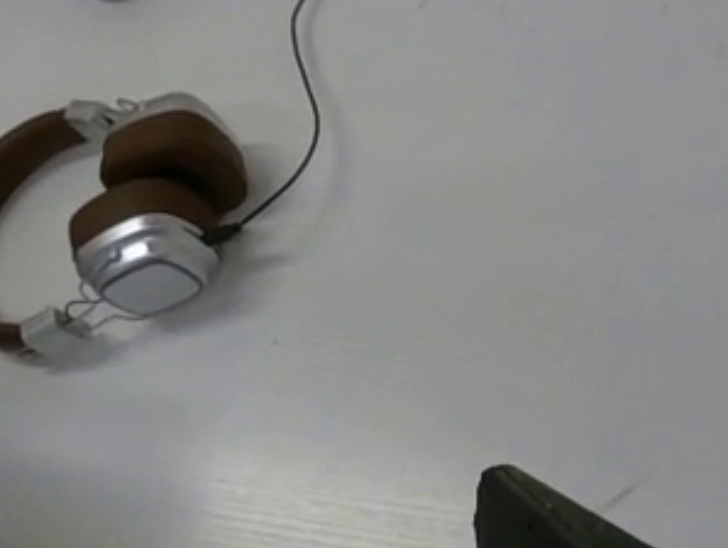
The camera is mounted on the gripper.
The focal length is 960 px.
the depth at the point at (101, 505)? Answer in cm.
I'd estimate 50.0 cm.
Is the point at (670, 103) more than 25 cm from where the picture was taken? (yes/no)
yes
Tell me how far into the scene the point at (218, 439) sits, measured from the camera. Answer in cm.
I'd say 49.5 cm.
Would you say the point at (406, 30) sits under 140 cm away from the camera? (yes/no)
yes
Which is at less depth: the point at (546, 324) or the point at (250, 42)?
That would be the point at (546, 324).
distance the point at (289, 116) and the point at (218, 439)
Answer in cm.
It's about 19.2 cm.
